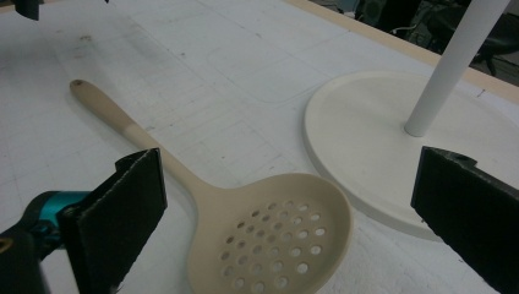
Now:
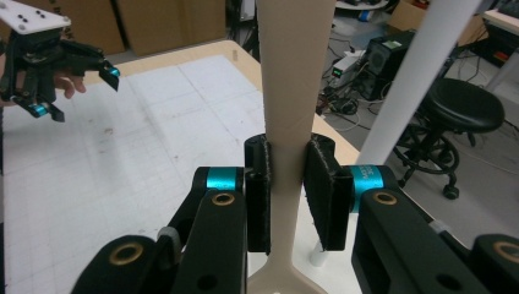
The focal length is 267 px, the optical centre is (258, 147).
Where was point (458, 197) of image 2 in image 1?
hidden
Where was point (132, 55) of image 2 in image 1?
hidden
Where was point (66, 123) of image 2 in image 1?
[26, 35]
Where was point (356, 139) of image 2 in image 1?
hidden
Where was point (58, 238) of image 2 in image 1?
[20, 147]
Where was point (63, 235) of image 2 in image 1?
[28, 144]
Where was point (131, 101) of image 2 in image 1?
[112, 11]
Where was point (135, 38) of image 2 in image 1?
hidden
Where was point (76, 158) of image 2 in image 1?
[42, 65]
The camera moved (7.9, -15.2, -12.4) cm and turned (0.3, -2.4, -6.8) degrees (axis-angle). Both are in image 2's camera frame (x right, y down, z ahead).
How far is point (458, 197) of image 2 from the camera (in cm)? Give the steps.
Same point in image 1: hidden, so can't triangulate
Depth ≈ 125.6 cm
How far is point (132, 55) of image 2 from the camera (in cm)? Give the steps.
Same point in image 1: hidden, so can't triangulate
Depth ≈ 178.1 cm
